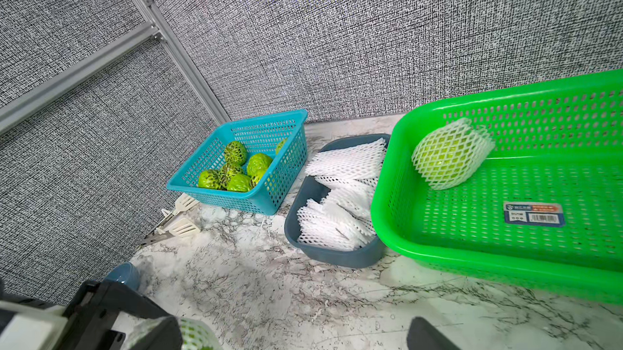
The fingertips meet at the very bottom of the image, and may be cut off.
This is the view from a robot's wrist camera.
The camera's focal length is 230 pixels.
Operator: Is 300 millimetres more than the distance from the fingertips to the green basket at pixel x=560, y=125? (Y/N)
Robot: N
